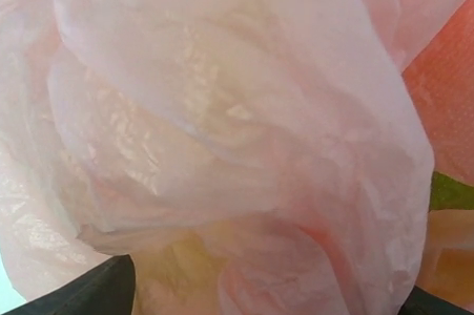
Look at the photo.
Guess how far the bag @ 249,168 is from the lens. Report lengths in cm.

9.6 cm.

